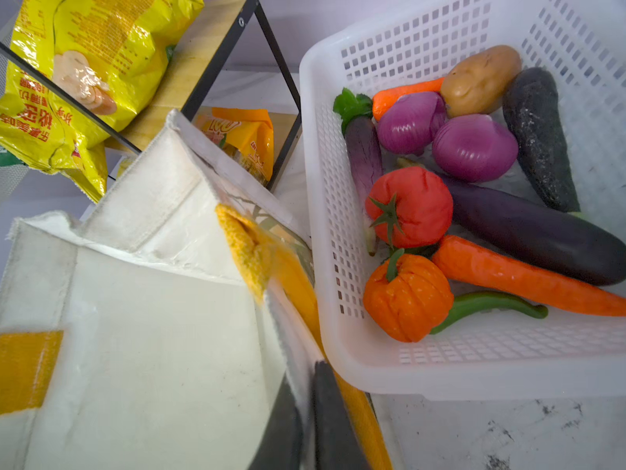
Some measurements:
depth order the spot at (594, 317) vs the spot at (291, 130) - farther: spot at (291, 130)
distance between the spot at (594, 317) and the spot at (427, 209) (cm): 14.4
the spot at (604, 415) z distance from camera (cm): 20.9
